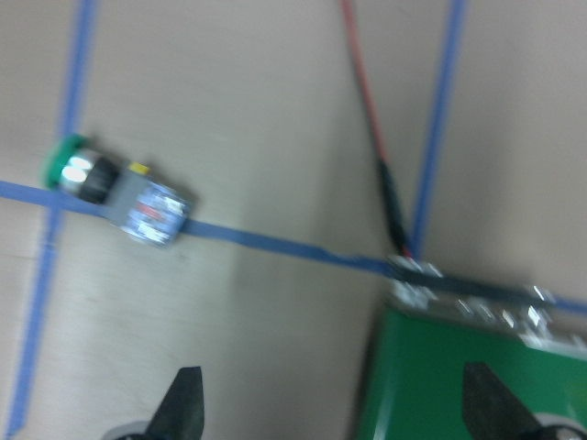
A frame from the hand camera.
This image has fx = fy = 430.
<question>Report the depth value at the spot at pixel [108, 242]. (in millimetres) No need to be exact.</question>
<answer>approx. 276 millimeters</answer>
<question>From where this photo was taken, how far away is the spot at pixel [76, 394] in millimetres? No need to be exact.</question>
<answer>approx. 276 millimeters</answer>
<question>Can you tell how far the spot at pixel [195, 192] is from the camera in millimetres? No need to be exact.</question>
<answer>approx. 283 millimeters</answer>
<question>What depth would a depth sensor at the camera report for the spot at pixel [284, 238] in millimetres? No need to be exact.</question>
<answer>approx. 292 millimeters</answer>
<question>How distant is the spot at pixel [195, 192] from the spot at pixel [108, 242] in millimetres? No need to be exact.</question>
<answer>approx. 64 millimeters</answer>
<question>What's the range from the camera to the spot at pixel [542, 286] in millimetres? No need to be exact.</question>
<answer>approx. 323 millimeters</answer>
<question>I'd like the distance from the camera to the spot at pixel [251, 332]. (in millimetres) No need to be exact.</question>
<answer>approx. 291 millimeters</answer>
<question>Say the depth of the spot at pixel [261, 300]. (in millimetres) No need to be exact.</question>
<answer>approx. 291 millimeters</answer>
